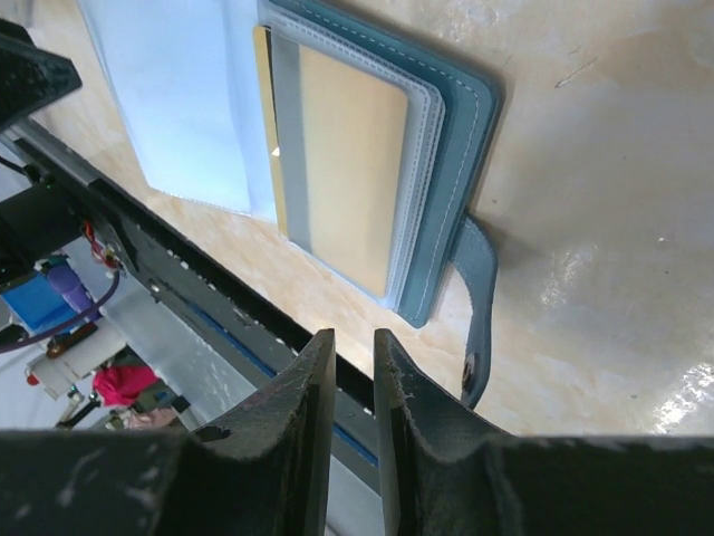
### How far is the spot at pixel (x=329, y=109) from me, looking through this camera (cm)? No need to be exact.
Estimated at 14 cm.

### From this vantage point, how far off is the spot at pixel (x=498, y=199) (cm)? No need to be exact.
About 13 cm from the camera.

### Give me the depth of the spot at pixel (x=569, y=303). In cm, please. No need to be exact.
About 13 cm.

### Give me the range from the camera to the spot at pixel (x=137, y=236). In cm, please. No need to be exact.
Approximately 42 cm.

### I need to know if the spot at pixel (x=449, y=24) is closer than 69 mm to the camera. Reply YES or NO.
NO

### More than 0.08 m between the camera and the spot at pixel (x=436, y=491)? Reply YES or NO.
NO

